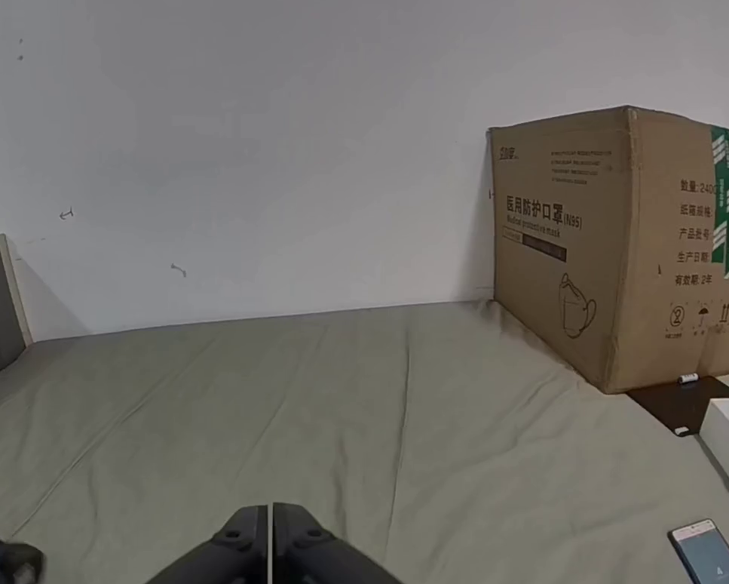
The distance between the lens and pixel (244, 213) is 44.7 inches.
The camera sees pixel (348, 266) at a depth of 47.8 inches.
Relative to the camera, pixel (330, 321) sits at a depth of 44.7 inches.
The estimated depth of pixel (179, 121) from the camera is 41.0 inches.
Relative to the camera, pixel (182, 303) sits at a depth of 46.3 inches.
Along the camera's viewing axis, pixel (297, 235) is 46.1 inches out.
